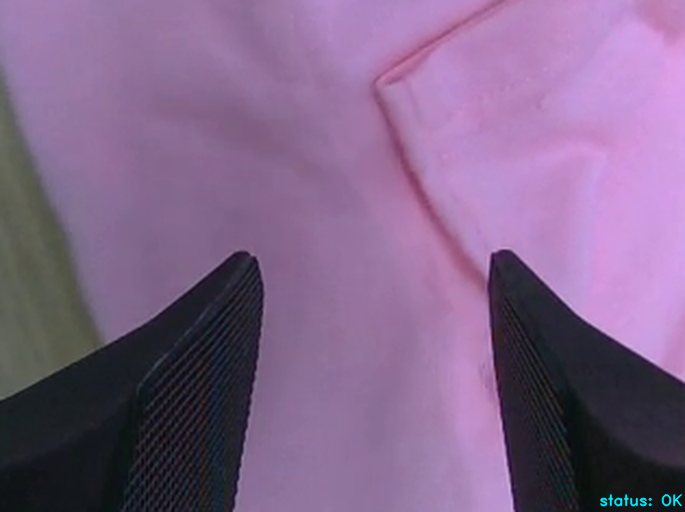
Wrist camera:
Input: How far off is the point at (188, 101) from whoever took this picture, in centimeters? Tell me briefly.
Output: Roughly 18.6 cm from the viewpoint.
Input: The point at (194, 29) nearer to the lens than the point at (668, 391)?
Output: No.
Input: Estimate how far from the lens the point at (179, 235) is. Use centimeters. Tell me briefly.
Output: Approximately 19.0 cm.
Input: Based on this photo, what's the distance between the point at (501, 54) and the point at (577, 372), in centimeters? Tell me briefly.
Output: It comes to 12.2 cm.
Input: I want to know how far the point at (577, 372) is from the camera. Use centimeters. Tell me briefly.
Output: 9.2 cm or so.
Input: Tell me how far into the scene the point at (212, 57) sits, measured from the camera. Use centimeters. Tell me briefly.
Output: Around 18.6 cm.
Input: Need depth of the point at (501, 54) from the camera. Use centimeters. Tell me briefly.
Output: Around 19.7 cm.
